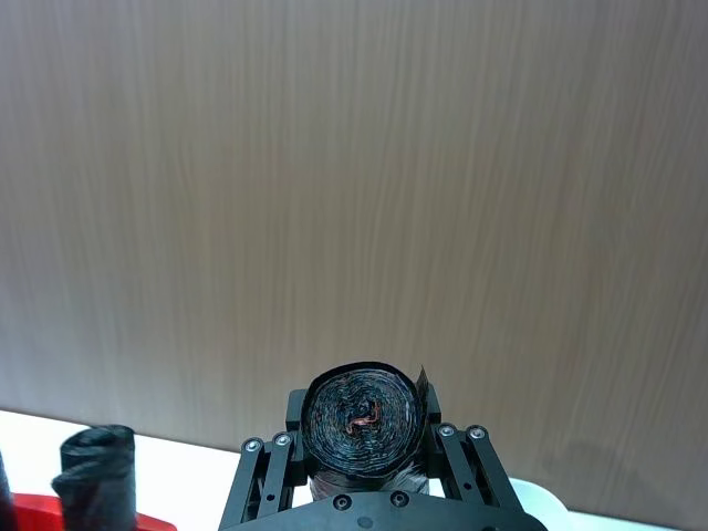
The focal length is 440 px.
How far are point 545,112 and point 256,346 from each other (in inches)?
13.86

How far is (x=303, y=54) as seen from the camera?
36.2 cm

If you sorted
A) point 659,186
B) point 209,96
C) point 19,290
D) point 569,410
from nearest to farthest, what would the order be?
point 659,186 → point 209,96 → point 569,410 → point 19,290

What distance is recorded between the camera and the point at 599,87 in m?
0.328

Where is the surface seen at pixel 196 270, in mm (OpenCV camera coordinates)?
(-160, 4, 448)

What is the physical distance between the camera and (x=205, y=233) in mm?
432

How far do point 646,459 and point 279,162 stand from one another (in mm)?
458

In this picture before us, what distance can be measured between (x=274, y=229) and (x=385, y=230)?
106mm

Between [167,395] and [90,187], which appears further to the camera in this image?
[167,395]

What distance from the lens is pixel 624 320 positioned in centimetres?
38.4

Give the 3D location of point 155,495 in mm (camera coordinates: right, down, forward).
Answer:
(-208, 243, 458)

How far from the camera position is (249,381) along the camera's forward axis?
48.3 cm

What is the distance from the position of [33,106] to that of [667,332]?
2.055 feet

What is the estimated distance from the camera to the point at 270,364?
1.544ft

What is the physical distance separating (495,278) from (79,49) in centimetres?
43.3

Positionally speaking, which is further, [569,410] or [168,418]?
[168,418]

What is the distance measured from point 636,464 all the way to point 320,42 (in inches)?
19.57

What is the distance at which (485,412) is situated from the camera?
444 mm

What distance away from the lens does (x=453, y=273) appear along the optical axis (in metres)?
0.401

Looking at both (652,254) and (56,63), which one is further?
(56,63)

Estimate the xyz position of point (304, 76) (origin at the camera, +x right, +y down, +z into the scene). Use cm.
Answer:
(-4.0, -16.0, 36.7)

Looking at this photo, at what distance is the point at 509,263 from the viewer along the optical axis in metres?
0.388

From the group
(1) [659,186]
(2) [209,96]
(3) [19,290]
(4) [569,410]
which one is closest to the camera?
(1) [659,186]
